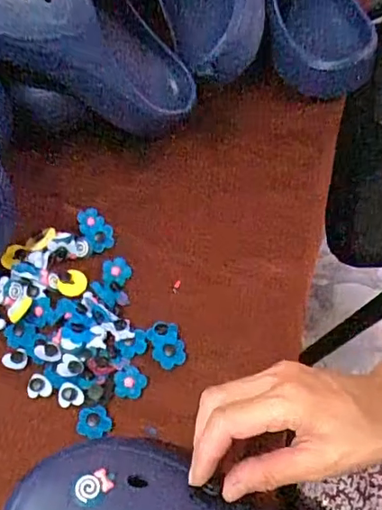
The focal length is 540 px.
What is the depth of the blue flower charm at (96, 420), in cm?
39.1
